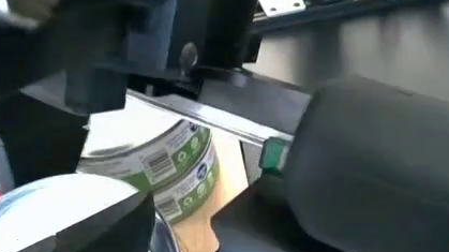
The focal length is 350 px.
Input: Is the lid at 17,232 closer to the image's left edge than to its right edge?
Output: Yes
Input: In top-left-origin pixel coordinates, would checking whether the y of the green-labelled can at 167,164 is below the y of the lid at 17,232 numerically return true?
Output: Yes
Input: Is the pixel column number of the lid at 17,232 lower than that of the image's centre column?
Output: Yes
